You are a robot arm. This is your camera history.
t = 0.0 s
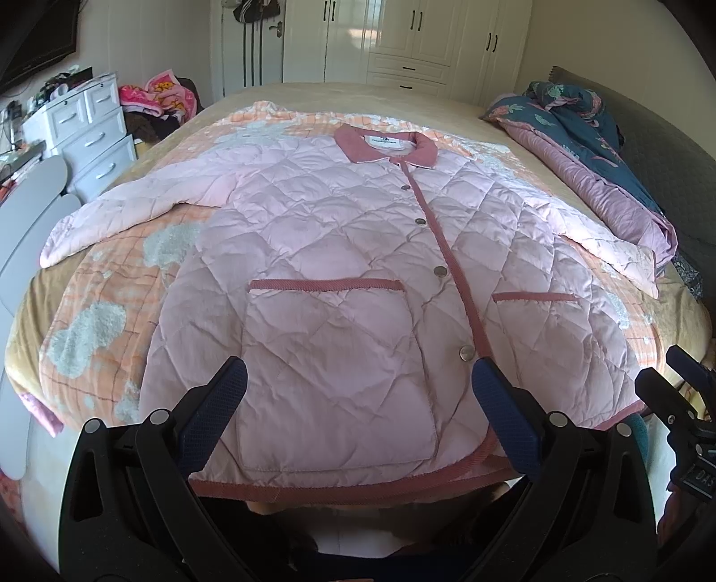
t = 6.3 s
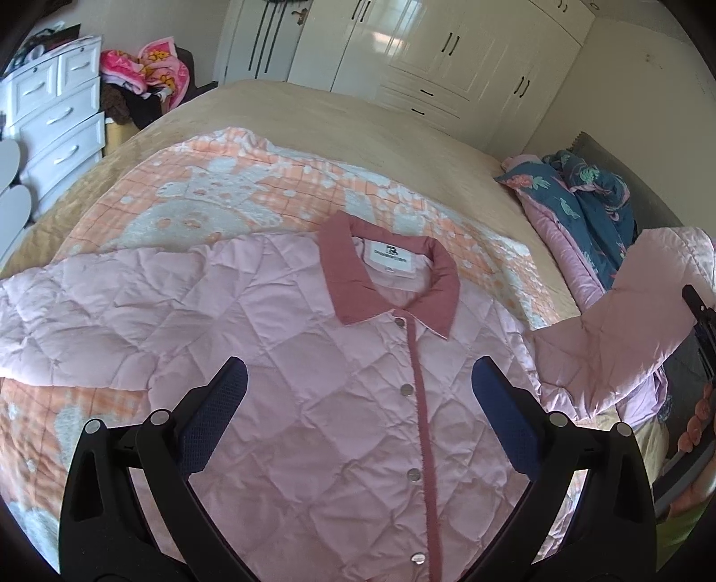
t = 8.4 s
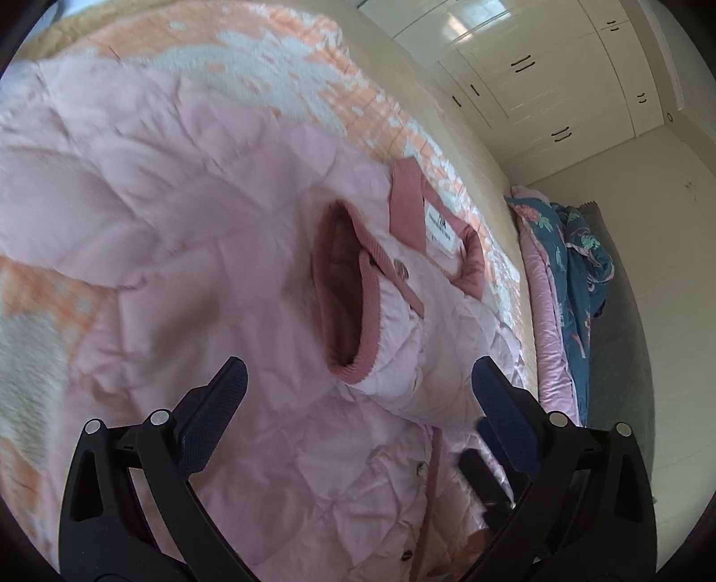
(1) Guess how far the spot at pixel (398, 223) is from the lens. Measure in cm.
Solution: Around 29.5 centimetres
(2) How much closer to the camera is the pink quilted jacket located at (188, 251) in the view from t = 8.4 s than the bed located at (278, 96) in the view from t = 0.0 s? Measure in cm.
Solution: 87.4 centimetres
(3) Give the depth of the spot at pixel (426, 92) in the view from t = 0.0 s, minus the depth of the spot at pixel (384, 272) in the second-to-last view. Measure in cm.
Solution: 180.5 centimetres
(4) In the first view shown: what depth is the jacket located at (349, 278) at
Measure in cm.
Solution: Around 26.4 centimetres
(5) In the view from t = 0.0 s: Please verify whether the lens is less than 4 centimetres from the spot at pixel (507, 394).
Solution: No
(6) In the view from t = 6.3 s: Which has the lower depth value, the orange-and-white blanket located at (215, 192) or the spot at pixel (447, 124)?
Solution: The orange-and-white blanket located at (215, 192)
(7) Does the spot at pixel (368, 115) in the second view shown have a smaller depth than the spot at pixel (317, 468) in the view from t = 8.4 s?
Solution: No
